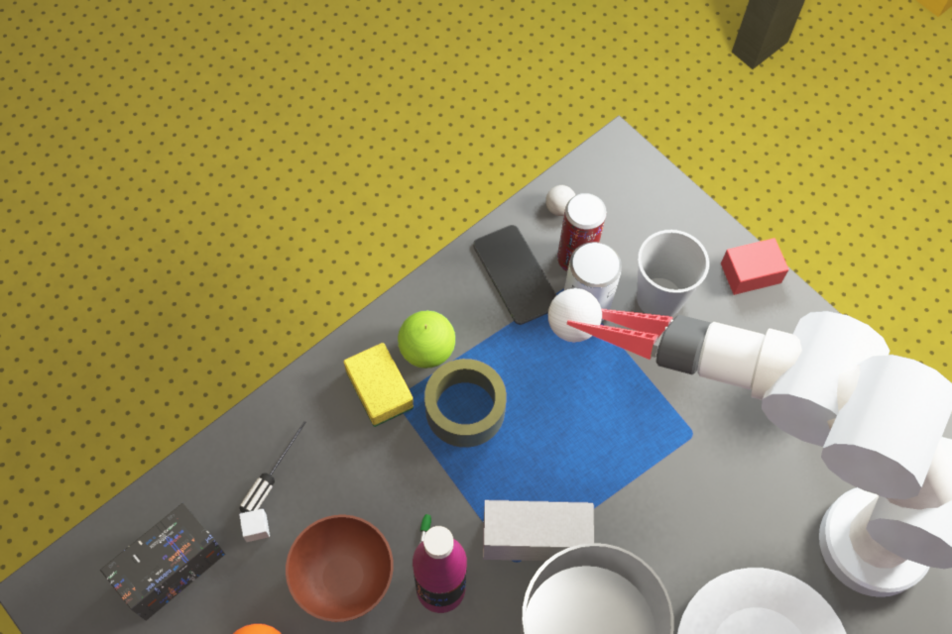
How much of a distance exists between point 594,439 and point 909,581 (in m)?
0.41

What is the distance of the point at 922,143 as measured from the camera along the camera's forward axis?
8.766ft

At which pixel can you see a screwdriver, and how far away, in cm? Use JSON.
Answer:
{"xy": [263, 485], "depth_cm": 141.1}

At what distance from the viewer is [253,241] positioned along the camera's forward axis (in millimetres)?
2528

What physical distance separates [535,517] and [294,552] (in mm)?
291

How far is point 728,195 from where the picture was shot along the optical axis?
2.60m

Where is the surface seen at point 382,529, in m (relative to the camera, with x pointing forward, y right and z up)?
(1.411, -0.116, -0.264)

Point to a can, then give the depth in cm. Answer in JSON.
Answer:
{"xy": [580, 225], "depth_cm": 145.0}

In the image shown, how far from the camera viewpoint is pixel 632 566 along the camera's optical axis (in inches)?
52.51

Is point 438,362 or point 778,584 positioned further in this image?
point 438,362

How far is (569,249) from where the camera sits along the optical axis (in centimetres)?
150.9

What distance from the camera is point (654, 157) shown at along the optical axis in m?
1.65

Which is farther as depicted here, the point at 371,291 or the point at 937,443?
the point at 371,291

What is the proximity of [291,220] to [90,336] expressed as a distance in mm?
499

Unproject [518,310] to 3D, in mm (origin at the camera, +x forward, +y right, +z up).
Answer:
(1534, 57, 9)

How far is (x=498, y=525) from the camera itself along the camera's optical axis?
1.34m

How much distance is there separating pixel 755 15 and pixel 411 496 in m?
1.67

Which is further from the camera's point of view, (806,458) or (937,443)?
(806,458)

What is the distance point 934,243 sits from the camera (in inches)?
100.63
